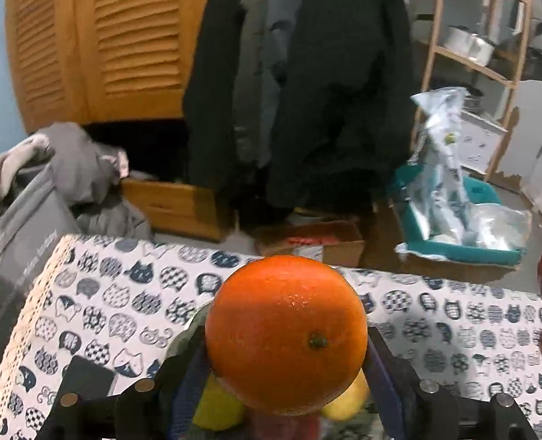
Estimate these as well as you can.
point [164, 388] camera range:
68 millimeters.
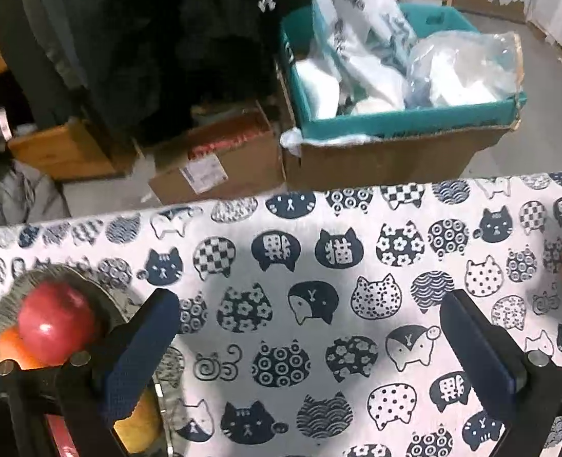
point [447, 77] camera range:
357 millimeters.
